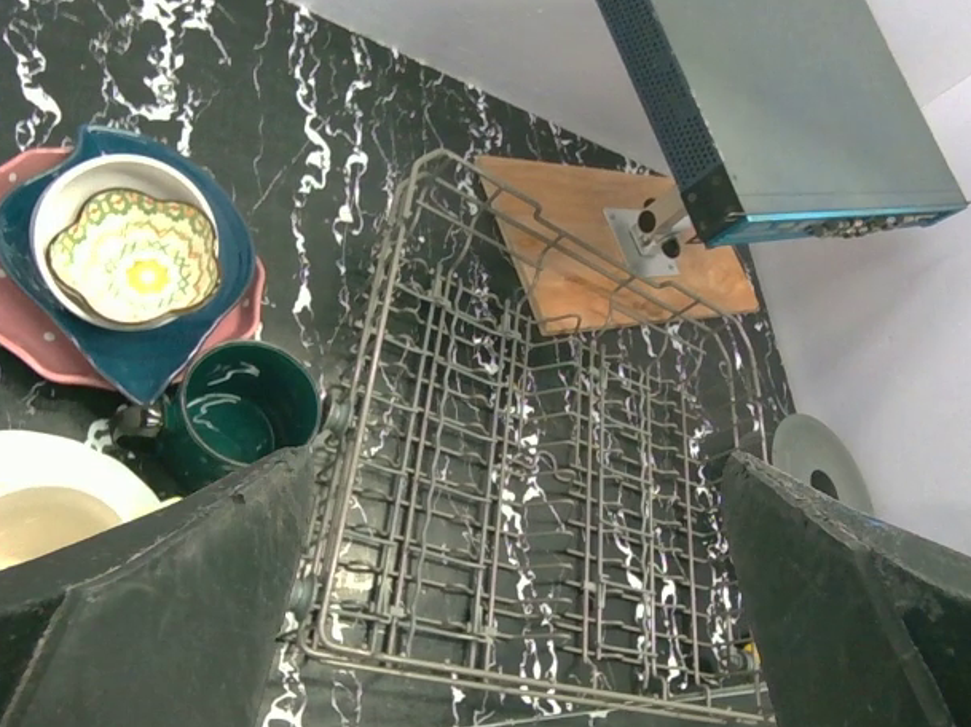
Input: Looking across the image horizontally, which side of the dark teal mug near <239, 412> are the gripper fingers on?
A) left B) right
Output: B
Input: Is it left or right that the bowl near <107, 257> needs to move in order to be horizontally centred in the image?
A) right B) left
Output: A
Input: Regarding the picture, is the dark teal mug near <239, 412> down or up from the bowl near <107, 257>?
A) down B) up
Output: A
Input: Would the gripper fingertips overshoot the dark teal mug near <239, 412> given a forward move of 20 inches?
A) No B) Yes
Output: B
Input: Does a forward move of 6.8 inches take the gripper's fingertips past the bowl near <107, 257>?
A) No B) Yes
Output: A
